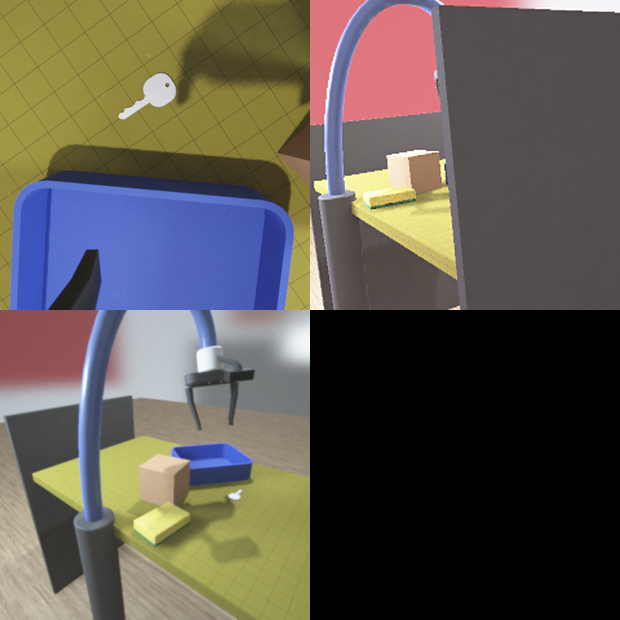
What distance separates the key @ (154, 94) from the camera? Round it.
Approximately 29 centimeters.

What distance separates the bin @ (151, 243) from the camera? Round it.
Approximately 30 centimeters.

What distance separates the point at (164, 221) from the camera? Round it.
Approximately 30 centimeters.

